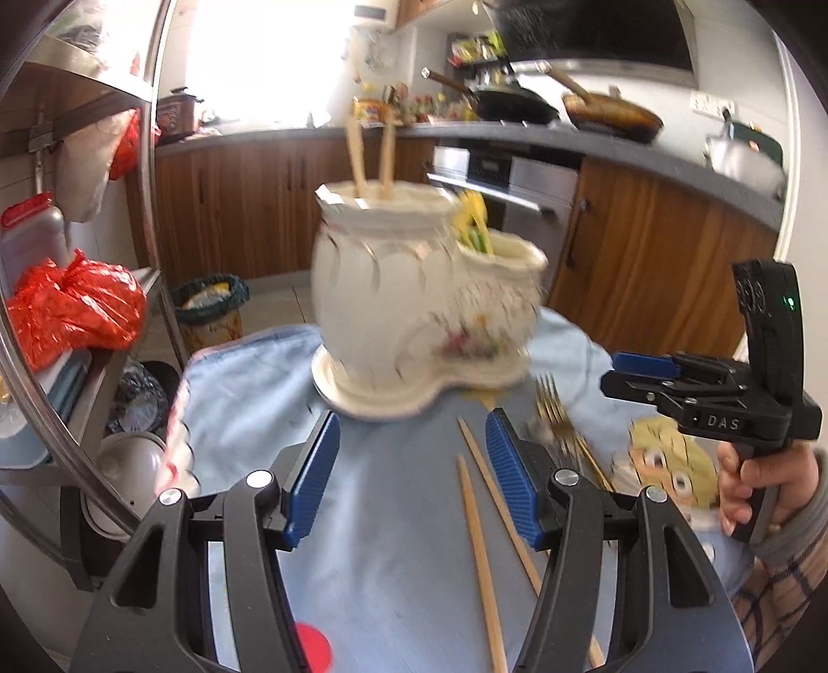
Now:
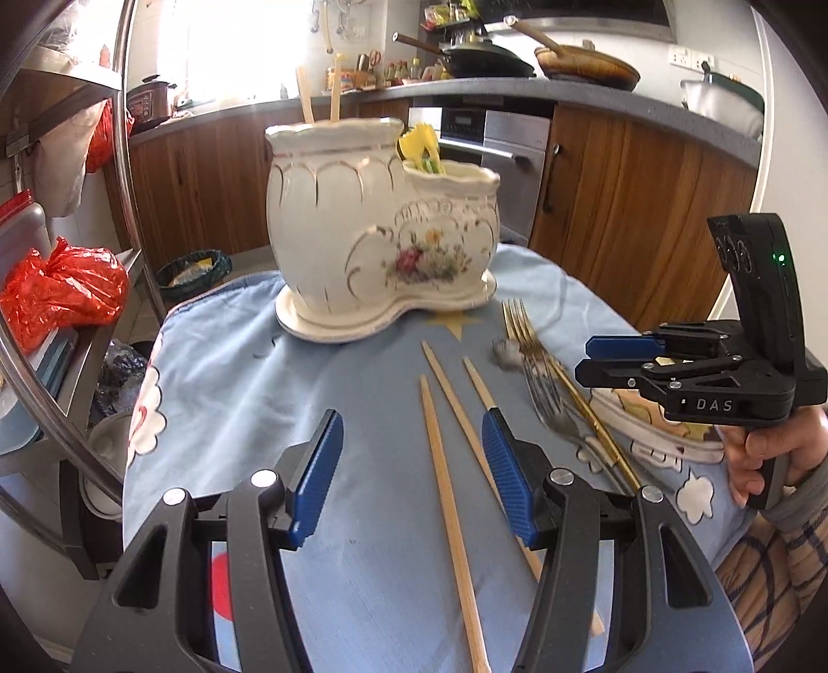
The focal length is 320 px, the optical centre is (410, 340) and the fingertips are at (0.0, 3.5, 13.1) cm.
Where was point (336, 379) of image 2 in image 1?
[377, 455]
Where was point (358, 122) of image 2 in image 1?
[418, 204]
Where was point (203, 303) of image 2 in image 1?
[233, 356]
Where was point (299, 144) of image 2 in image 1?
[357, 220]
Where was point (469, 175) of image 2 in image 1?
[516, 256]
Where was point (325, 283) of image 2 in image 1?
[371, 362]
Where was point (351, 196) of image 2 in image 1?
[409, 282]
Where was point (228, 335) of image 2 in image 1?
[262, 396]
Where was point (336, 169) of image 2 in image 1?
[398, 255]
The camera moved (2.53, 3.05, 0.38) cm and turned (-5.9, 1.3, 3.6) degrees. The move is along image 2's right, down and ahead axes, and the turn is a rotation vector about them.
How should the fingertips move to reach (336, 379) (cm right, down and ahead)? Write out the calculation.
Same point in image 1: (377, 455)
Lens distortion: too large to triangulate
Depth ≈ 19.8 cm
Right of the camera = (x − centre x) × depth ÷ focal length = (336 − 410) × 19.8 ÷ 320 = -4.6 cm
Down from the camera = (y − centre y) × depth ÷ focal length = (379 − 340) × 19.8 ÷ 320 = 2.4 cm
Offset = (right, down, depth) − fingertips = (-4.6, 2.4, 19.8) − (0.0, 3.5, 13.1) = (-4.6, -1.1, 6.7) cm
Would the fingertips close on that exact spot? no
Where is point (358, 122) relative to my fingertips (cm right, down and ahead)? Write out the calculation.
Same point in image 1: (418, 204)
Lens distortion: too large to triangulate
Depth ≈ 13.7 cm
Right of the camera ≈ -2.7 cm
Down from the camera ≈ -11.3 cm
Offset = (right, down, depth) − fingertips = (-2.7, -11.3, 13.7) − (0.0, 3.5, 13.1) = (-2.7, -14.8, 0.6) cm
Would the fingertips close on that exact spot? no
